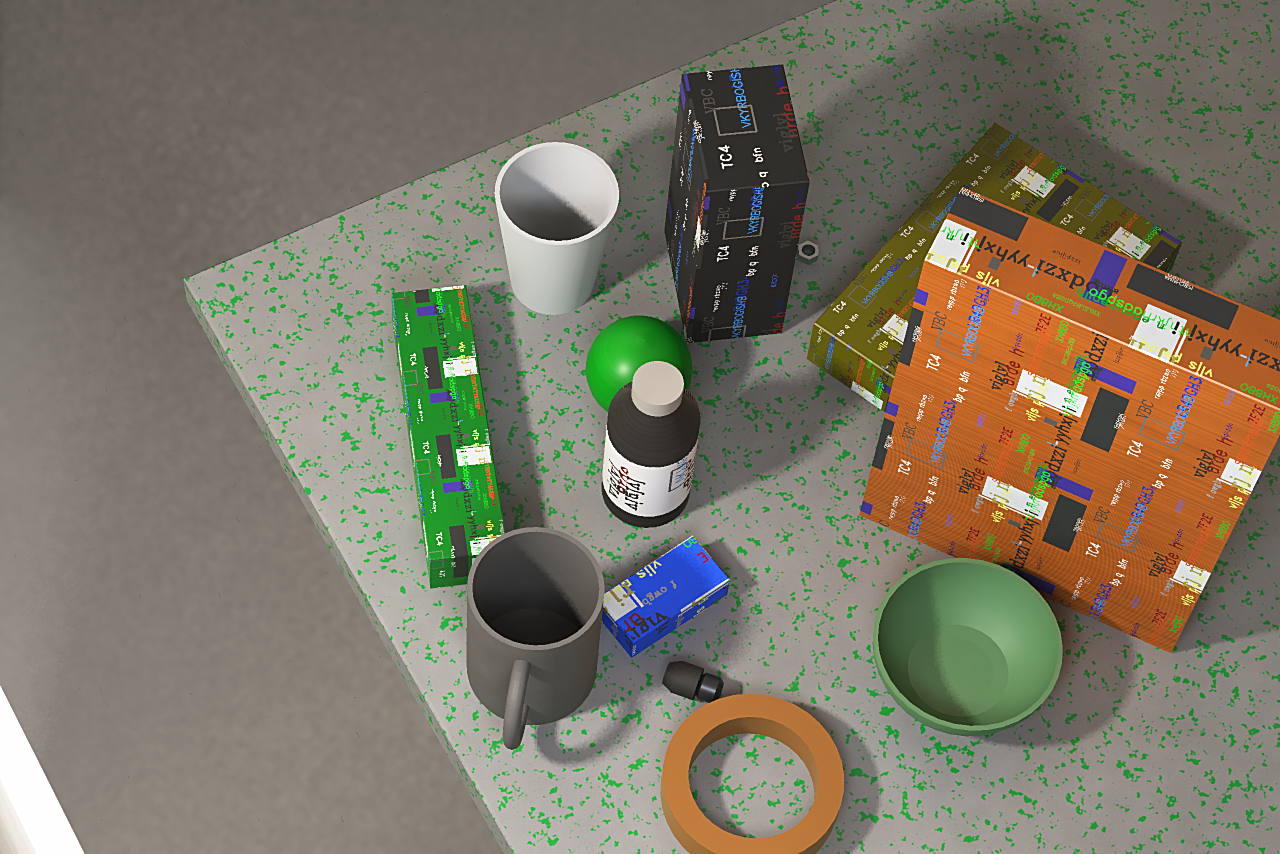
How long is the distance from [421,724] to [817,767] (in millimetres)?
1062

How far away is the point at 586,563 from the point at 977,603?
0.25m

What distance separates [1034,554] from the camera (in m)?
1.73

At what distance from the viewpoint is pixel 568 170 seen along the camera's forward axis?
1.81 metres

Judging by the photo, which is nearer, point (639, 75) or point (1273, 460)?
point (1273, 460)

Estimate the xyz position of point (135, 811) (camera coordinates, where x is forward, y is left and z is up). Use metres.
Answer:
(2.634, 0.461, -0.351)

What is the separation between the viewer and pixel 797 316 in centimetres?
186.1

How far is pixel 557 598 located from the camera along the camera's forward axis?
1723 mm

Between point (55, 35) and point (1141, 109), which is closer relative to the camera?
point (1141, 109)

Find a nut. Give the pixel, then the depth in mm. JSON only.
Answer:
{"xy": [808, 247], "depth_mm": 1884}

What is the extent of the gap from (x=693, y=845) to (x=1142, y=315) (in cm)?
40.3

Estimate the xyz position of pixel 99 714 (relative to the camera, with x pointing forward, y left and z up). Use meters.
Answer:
(2.679, 0.502, -0.267)

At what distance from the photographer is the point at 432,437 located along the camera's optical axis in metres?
1.76

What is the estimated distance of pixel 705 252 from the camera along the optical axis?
1.75 m

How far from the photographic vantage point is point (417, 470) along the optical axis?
174.5 cm

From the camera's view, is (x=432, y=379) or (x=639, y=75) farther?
(x=639, y=75)

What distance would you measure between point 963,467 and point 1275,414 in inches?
9.16

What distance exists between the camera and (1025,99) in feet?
6.42
